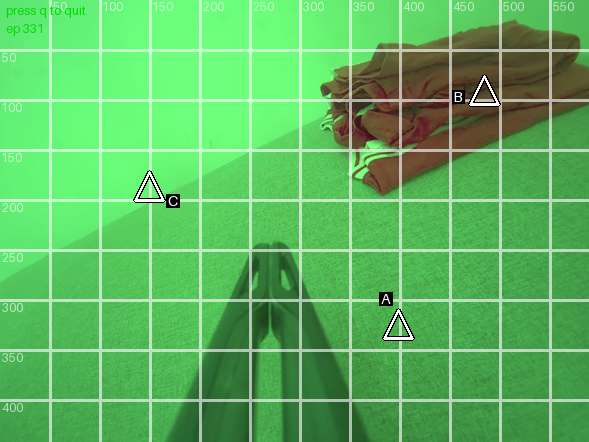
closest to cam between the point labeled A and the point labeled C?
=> Closer: the point labeled A
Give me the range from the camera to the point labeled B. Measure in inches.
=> Roughly 9.4 in from the viewpoint.
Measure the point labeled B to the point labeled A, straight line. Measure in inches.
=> That's roughly 7.6 in.
